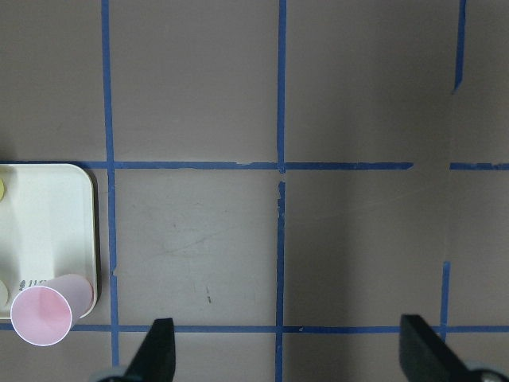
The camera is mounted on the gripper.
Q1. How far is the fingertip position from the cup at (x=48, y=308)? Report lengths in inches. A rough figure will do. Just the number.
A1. 18

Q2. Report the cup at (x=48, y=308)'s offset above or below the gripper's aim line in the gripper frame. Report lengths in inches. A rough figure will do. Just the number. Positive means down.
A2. 5

